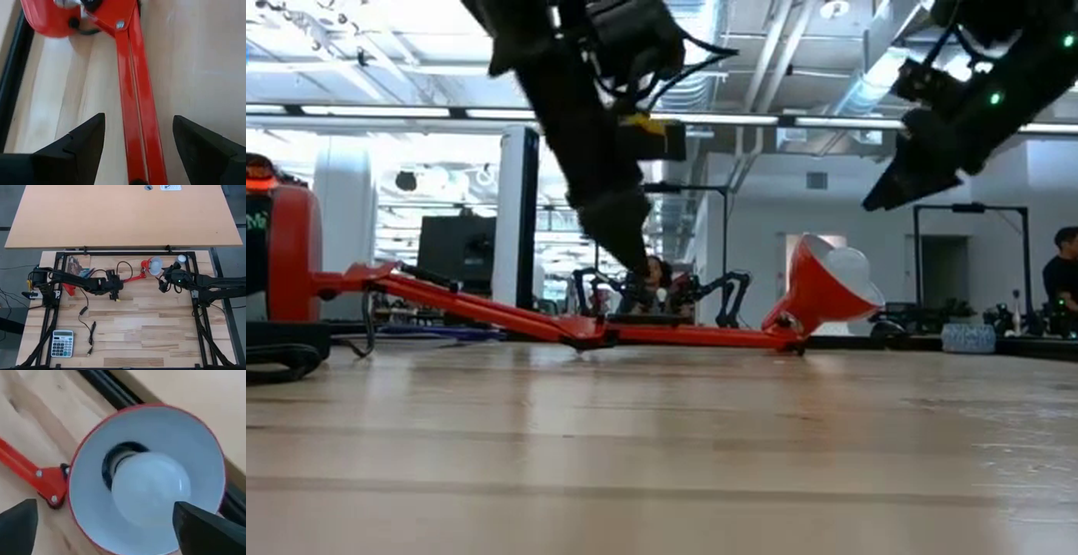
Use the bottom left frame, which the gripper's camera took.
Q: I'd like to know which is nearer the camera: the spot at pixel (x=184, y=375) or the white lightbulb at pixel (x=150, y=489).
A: white lightbulb at pixel (x=150, y=489)
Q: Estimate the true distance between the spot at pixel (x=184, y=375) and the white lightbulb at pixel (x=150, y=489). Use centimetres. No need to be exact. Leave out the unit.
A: 40
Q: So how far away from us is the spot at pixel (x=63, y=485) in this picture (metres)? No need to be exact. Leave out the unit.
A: 0.26
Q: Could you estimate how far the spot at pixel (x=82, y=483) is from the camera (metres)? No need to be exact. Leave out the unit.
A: 0.20
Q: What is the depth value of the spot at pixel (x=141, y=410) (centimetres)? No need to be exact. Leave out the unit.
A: 20
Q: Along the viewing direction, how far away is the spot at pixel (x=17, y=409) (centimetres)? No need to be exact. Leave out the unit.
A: 34
